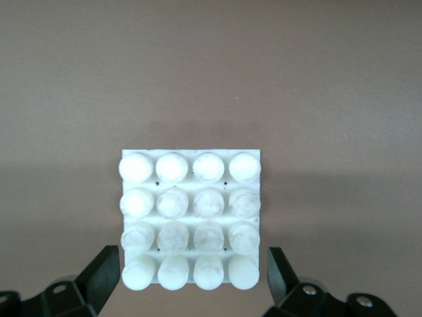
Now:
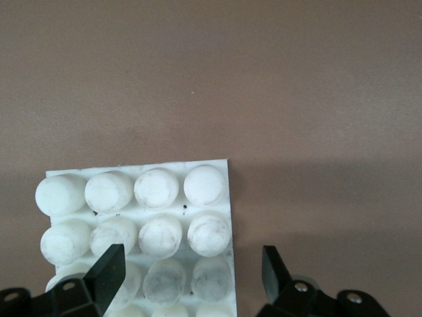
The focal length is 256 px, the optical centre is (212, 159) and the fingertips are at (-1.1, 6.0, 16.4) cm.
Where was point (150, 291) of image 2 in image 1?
[200, 242]
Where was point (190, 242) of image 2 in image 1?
[231, 207]
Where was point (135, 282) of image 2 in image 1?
[186, 237]
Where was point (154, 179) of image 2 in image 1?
[210, 160]
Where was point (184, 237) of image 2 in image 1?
[226, 204]
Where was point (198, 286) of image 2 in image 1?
[235, 241]
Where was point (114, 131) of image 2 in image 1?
[175, 122]
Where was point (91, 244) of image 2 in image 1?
[159, 205]
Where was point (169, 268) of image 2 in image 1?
[214, 226]
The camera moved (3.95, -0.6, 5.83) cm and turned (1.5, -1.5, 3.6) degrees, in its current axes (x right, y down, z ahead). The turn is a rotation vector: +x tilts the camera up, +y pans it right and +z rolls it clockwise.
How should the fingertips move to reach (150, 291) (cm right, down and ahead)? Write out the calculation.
Same point in image 1: (200, 242)
Lens distortion: small
With the camera's turn undone = (200, 242) rotated by (-1.5, 1.5, -3.6) degrees = (212, 250)
Disparity in x = 212 - 150 = 62 px
Pixels from centre = 212 - 212 = 0 px
Depth = (focal length * move right - pixels from centre * move ahead) / disparity = (256 * 3.95 - 0 * 5.83) / 62 = (1011.2 - 0) / 62 = 1011.2 / 62 = 16.3 cm
Right of the camera = (x - centre x) * depth / focal length = (150 - 212) * 16.3 / 256 = -3.9 cm
Down from the camera = (y - centre y) * depth / focal length = (291 - 159) * 16.3 / 256 = 8.4 cm
Offset = (right, down, depth) - fingertips = (-3.9, 8.4, 16.3) - (-1.1, 6.0, 16.4) = (-2.8, 2.4, -0.1) cm
If I closed now, would that point be between the fingertips? no
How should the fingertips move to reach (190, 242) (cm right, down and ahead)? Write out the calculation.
Same point in image 1: (231, 207)
Lens distortion: small
With the camera's turn undone = (231, 207) rotated by (-1.5, 1.5, -3.6) degrees = (241, 213)
Disparity in x = 241 - 190 = 51 px
Pixels from centre = 241 - 212 = 29 px
Depth = (focal length * move right - pixels from centre * move ahead) / disparity = (256 * 3.95 - 29 * 5.83) / 51 = (1011.2 - 169.07) / 51 = 842.13 / 51 = 16.5 cm
Right of the camera = (x - centre x) * depth / focal length = (190 - 212) * 16.5 / 256 = -1.4 cm
Down from the camera = (y - centre y) * depth / focal length = (242 - 159) * 16.5 / 256 = 5.3 cm
Offset = (right, down, depth) - fingertips = (-1.4, 5.3, 16.5) - (-1.1, 6.0, 16.4) = (-0.3, -0.7, 0.1) cm
If I closed now, would that point be between the fingertips? yes
